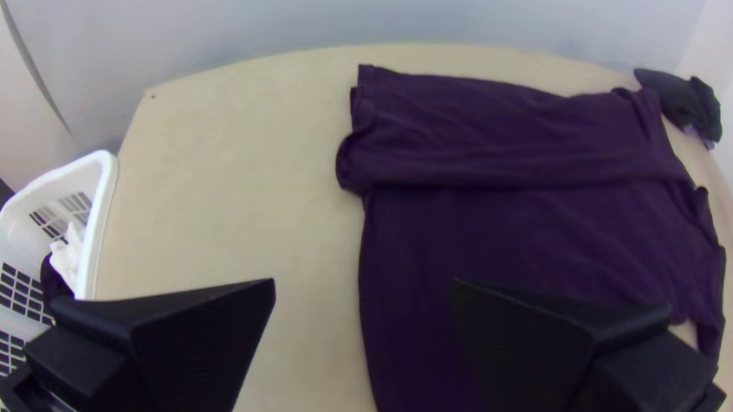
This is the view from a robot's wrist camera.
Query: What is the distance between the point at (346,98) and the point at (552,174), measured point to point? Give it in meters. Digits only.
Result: 0.222
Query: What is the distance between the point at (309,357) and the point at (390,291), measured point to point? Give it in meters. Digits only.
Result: 0.070
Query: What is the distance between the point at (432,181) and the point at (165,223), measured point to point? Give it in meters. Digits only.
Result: 0.231
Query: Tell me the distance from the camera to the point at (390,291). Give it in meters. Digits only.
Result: 0.196
